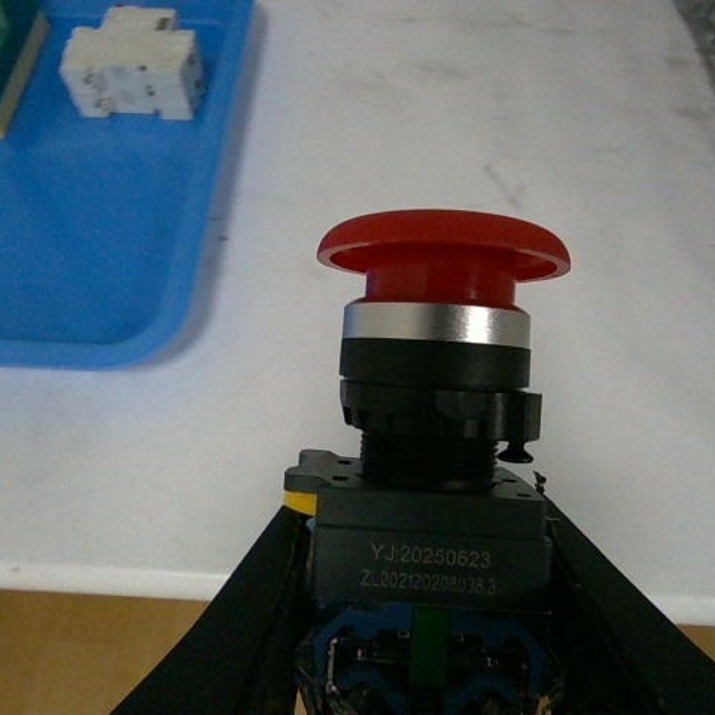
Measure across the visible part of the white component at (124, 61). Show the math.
Real size ≈ 8.6 cm
Edge pixels: (63, 60), (202, 64)
Size in the image = √((202 - 63)² + (64 - 60)²) = 139 px
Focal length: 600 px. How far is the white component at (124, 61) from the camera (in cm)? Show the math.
Depth = focal length × real size / size in the image = 600 × 8.6 / 139 = 37.1 cm
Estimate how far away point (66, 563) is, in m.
0.265
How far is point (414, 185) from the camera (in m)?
0.384
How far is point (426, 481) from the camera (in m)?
0.081
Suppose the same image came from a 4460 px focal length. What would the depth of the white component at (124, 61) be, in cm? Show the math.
Depth = focal length × real size / size in the image = 4460 × 8.6 / 139 = 275.9 cm
